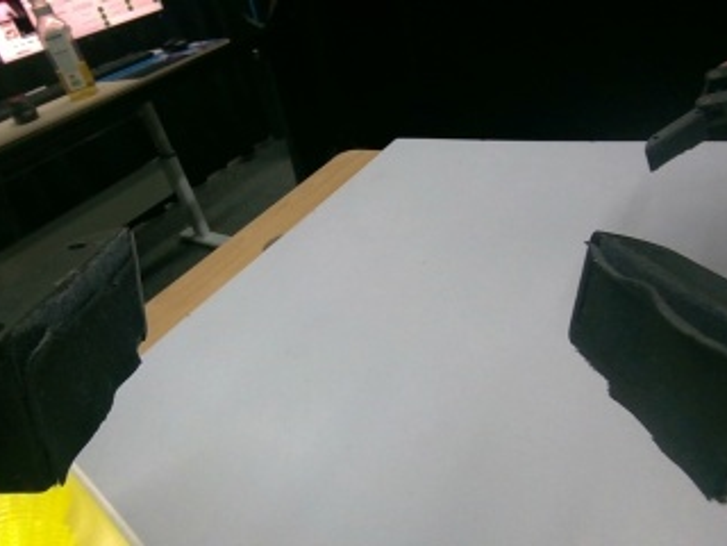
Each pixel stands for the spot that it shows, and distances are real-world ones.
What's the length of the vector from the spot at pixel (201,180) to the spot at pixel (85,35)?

Just about 96.3 cm.

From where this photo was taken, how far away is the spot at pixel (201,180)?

Approximately 241.2 cm.

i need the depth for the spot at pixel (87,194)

The camera is 165.6 cm from the spot at pixel (87,194).

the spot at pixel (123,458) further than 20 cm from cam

Yes.

